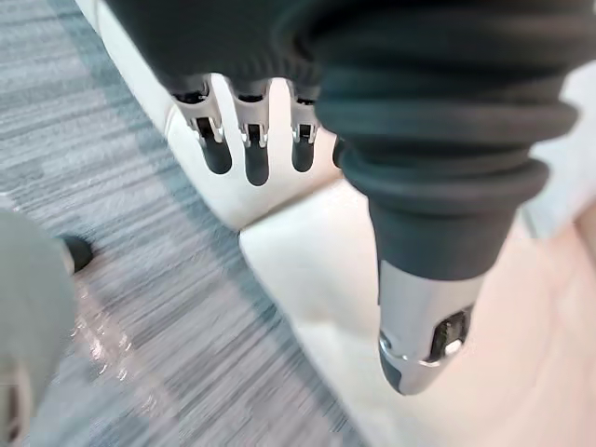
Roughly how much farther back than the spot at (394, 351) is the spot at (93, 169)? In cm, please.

47.7 cm

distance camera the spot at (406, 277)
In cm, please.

6.9 cm

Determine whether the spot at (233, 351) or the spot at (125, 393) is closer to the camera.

the spot at (125, 393)

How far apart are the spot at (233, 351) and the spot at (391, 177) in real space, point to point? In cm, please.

62.3 cm

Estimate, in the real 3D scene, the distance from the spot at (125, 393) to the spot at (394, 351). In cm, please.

60.1 cm

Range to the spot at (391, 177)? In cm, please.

5.8 cm

